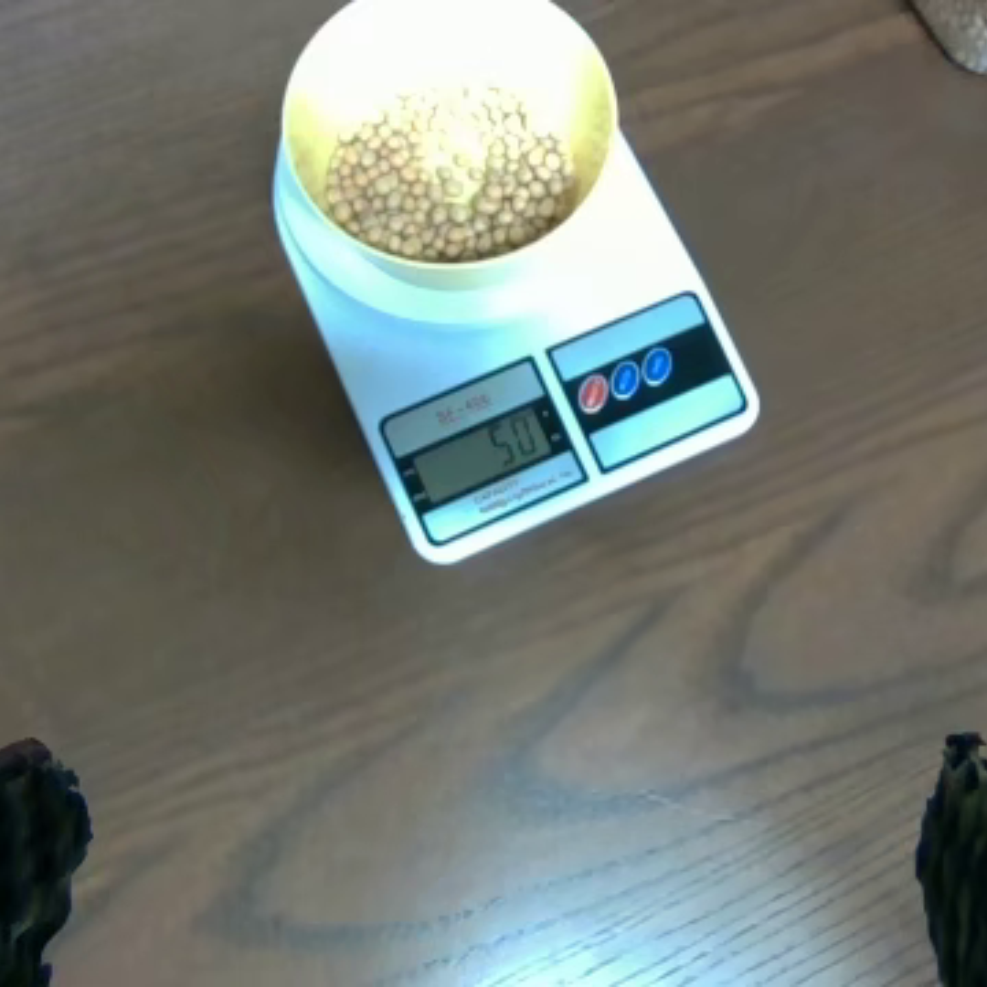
Question: how far do I still have to push forward to be even with the bowl at (390, 50)
Answer in a sentence.
Answer: I'd say 313mm.

Question: I'm aiming for the white scale at (544, 385): left or right from here? Tell me briefly.
Answer: Right, judging by the image.

Question: Tell me the sideways distance I'd have to cover to line up with the bowl at (390, 50). Tell me briefly.
Answer: Looks like 47mm left.

Question: Compute the distance along the gripper's forward axis from the finger tips to the white scale at (544, 385). Answer in a sentence.
Answer: I'd say 268mm.

